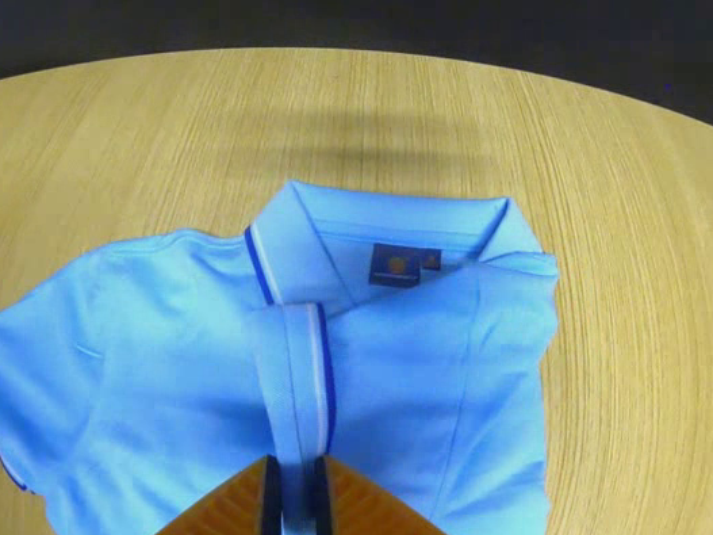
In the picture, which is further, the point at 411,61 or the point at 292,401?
the point at 411,61

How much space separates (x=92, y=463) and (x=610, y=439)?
11.60 inches

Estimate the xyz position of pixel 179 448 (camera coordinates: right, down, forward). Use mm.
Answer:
(-87, 105, 188)

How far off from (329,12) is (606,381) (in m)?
0.359

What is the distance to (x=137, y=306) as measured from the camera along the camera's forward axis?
0.732 feet

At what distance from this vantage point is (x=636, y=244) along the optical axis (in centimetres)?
27.3

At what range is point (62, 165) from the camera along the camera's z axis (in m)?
0.277

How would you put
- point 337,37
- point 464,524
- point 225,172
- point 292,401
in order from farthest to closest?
point 337,37
point 225,172
point 464,524
point 292,401

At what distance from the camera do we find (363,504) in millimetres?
110

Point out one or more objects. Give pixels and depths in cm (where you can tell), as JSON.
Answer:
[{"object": "pale wooden counter", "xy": [677, 351]}, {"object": "light-blue polo shirt", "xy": [286, 377], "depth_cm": 15.7}]

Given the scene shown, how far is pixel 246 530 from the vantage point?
9.2 cm

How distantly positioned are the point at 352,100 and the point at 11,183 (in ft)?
0.957

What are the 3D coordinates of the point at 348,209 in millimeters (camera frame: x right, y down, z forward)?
(-4, -40, 260)

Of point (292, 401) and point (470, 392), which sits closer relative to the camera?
point (292, 401)

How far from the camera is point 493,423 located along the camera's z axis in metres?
0.206

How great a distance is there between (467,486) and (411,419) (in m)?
0.051

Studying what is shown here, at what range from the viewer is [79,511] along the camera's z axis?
16.3 centimetres

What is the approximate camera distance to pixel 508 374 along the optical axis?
21.7 centimetres
